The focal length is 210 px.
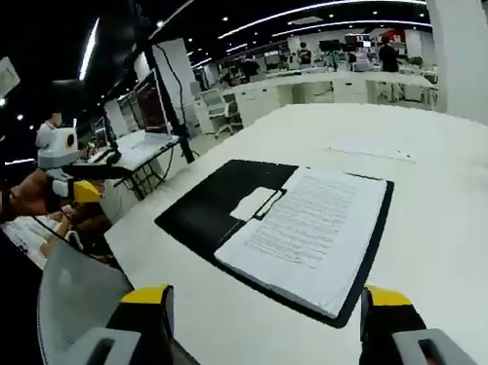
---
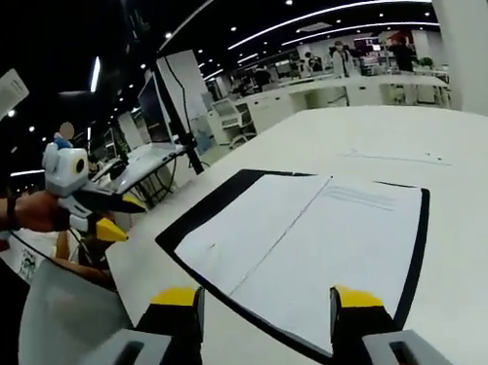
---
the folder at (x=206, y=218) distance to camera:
17.3 in
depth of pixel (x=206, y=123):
167.0 in
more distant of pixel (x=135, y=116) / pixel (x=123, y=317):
pixel (x=135, y=116)
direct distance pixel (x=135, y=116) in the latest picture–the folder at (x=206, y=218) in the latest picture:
228.9 in
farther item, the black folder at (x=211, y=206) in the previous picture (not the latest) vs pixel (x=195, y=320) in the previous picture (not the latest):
the black folder at (x=211, y=206) in the previous picture (not the latest)
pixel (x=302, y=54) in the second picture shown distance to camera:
191.9 in
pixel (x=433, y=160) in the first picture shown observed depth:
15.8 in
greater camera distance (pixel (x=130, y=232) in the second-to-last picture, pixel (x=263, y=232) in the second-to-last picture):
pixel (x=130, y=232) in the second-to-last picture
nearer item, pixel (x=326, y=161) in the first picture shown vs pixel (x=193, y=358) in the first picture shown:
pixel (x=193, y=358) in the first picture shown
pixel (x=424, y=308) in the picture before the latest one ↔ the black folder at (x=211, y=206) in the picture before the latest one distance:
17.3 in
